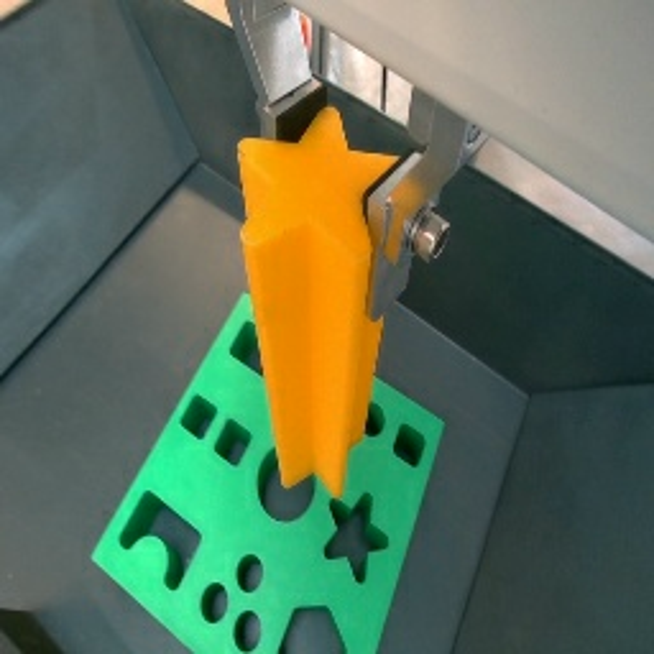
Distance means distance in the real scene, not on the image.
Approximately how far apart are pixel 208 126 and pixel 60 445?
34.2 centimetres

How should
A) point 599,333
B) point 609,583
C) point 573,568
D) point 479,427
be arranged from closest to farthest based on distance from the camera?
1. point 609,583
2. point 573,568
3. point 599,333
4. point 479,427

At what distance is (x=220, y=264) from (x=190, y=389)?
15.8 centimetres

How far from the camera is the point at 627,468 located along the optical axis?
33.7 centimetres

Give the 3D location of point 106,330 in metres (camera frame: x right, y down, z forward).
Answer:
(-0.249, 0.003, 0.462)

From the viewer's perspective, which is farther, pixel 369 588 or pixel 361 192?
pixel 369 588

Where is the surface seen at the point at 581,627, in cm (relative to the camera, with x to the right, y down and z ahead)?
(19.8, 17.1, 29.9)

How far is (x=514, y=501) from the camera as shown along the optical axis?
1.277 ft

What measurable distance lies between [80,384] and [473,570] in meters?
0.435

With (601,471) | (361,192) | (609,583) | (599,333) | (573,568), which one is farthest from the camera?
(599,333)

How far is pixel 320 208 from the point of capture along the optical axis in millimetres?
125

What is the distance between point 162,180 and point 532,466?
517 mm

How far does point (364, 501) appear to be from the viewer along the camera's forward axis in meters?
0.371

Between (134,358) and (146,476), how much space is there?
134mm

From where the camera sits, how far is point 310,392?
174 mm

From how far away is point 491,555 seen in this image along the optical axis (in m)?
0.375

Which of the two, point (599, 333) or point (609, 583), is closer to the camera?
point (609, 583)

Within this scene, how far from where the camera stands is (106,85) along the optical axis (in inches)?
19.62

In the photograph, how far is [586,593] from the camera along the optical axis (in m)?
0.308

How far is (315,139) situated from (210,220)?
416mm

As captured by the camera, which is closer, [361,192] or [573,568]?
[361,192]

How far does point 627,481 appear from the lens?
332mm

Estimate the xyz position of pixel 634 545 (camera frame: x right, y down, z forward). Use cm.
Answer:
(24.3, 12.7, 30.5)
